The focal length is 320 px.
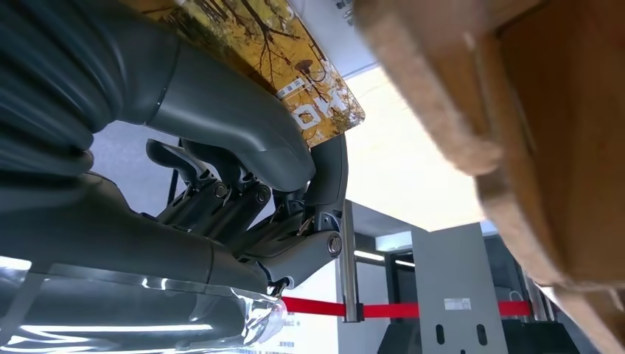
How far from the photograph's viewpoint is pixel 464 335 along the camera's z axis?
2.609 feet

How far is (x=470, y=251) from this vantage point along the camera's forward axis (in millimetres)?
868

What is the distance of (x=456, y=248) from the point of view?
89.0 centimetres

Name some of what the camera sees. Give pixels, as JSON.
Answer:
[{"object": "card", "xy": [295, 82]}]

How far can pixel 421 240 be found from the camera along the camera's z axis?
0.944m
